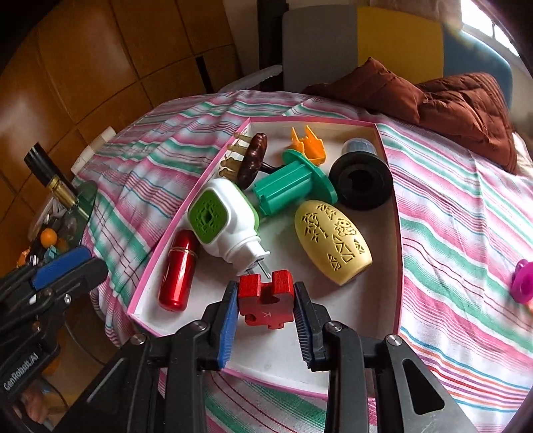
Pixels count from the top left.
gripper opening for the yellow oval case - 4.1 cm.
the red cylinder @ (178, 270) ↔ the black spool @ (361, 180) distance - 16.9 cm.
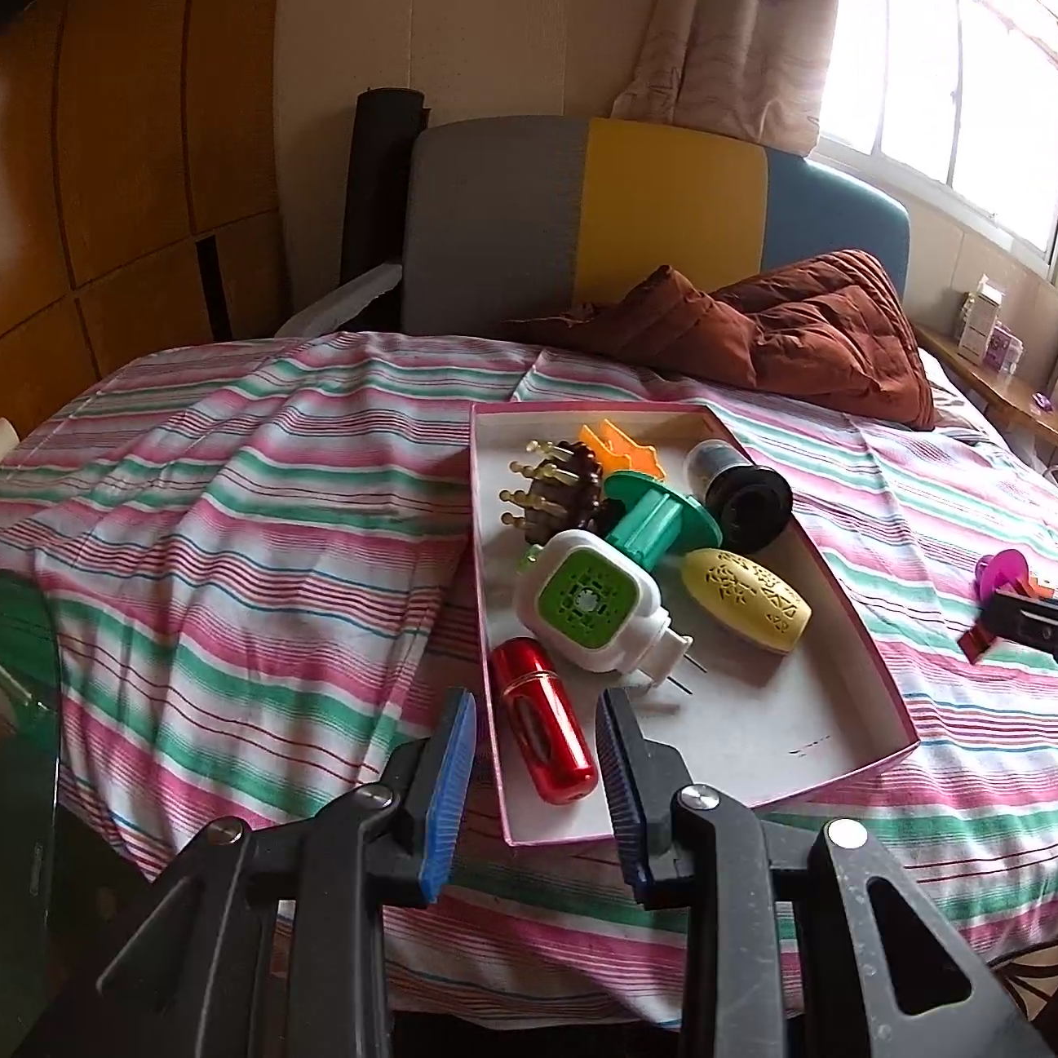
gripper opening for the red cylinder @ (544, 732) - 2.5 cm.
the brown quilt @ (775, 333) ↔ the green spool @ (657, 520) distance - 41.7 cm.
